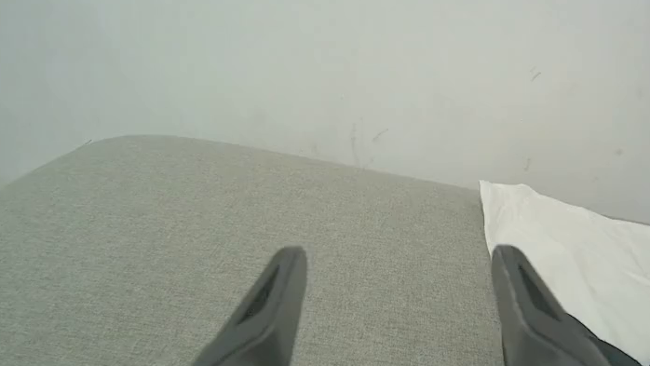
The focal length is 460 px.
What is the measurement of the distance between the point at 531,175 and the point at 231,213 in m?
0.450

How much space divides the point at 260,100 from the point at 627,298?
539 millimetres

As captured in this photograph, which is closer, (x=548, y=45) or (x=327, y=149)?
(x=548, y=45)

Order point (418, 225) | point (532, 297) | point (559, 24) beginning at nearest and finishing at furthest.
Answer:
point (532, 297)
point (418, 225)
point (559, 24)

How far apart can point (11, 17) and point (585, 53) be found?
79.7 cm

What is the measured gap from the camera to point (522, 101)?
60.4 centimetres

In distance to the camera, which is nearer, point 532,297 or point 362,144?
point 532,297

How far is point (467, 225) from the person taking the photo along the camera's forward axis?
0.413 meters

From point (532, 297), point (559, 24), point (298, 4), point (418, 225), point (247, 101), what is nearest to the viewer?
point (532, 297)

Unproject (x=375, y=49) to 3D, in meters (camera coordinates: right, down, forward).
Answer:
(0.068, -0.178, 0.623)

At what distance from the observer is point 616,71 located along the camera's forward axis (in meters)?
0.556

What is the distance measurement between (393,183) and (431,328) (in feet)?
0.757

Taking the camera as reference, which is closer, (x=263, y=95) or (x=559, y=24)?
(x=559, y=24)

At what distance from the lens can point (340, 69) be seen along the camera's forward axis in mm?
647

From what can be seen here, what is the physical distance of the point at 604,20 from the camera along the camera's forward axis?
21.05 inches

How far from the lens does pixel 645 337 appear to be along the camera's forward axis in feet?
0.925

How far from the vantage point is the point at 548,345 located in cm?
7.1

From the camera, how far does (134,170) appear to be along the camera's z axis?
0.491 m

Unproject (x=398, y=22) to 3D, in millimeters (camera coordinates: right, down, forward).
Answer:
(95, -209, 601)

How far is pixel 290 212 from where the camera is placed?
1.373ft

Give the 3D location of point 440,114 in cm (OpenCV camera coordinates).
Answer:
(16.2, -9.7, 64.0)

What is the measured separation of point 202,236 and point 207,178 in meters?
0.111

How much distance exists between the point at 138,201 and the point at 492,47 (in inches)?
17.71
